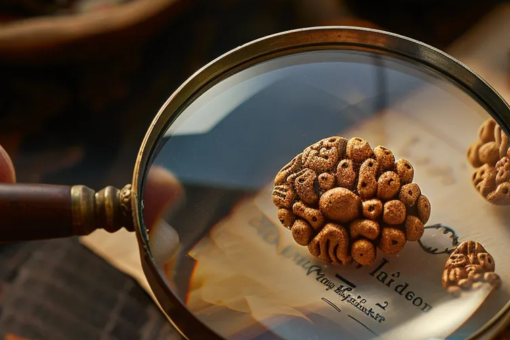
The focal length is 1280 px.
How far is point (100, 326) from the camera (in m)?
0.312
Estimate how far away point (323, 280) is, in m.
0.235
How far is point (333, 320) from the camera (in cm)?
23.4
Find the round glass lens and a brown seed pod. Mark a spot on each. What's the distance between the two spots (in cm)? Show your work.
Round glass lens: pixel (342, 212), depth: about 23.1 cm
Brown seed pod: pixel (350, 201), depth: about 23.1 cm
Gap across the image: about 0.2 cm
Depth gap = 23.1 - 23.1 = 0.0 cm
Total distance = sqrt(gap across the image^2 + depth gap^2) = sqrt(0.2^2 + 0.0^2) = 0.2 cm
